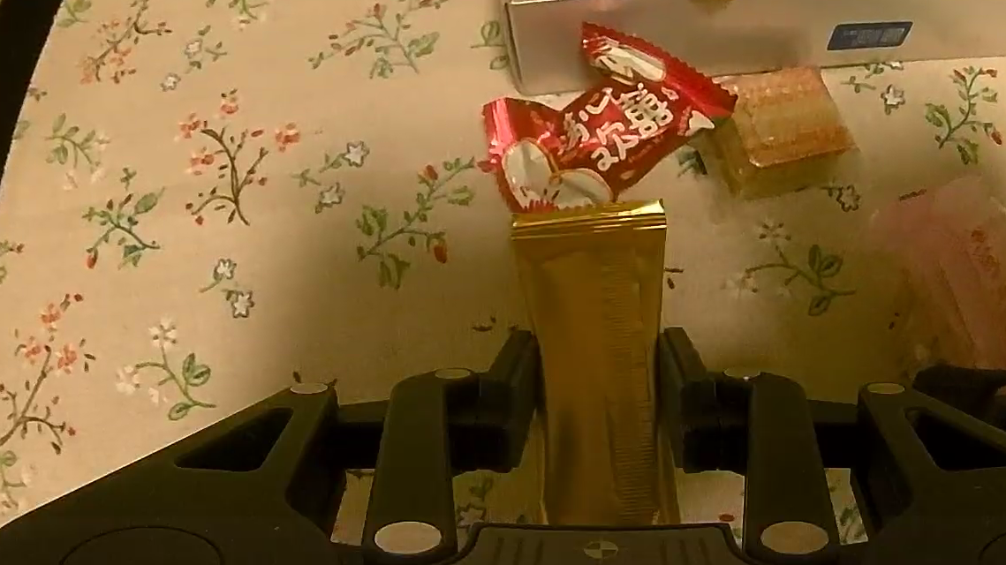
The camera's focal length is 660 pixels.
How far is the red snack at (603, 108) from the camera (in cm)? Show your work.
Real size: about 6.6 cm
Opposite edges: (500, 186), (673, 57)
Apparent size = sqrt((673 - 500)^2 + (186 - 57)^2) = 216 px
Depth = focal length * real size / apparent size = 660 * 6.6 / 216 = 20.2 cm
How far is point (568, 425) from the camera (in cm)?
14.1
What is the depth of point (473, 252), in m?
0.198
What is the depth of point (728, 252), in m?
0.200
